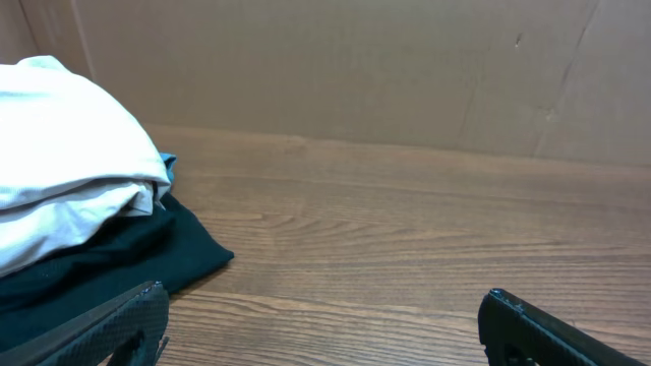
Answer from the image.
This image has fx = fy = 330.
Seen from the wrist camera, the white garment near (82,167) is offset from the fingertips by eighteen centimetres left.
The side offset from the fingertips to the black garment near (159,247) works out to fifteen centimetres left.
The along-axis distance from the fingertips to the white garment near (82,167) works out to fifteen centimetres.
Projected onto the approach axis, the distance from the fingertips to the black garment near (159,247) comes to seventeen centimetres.
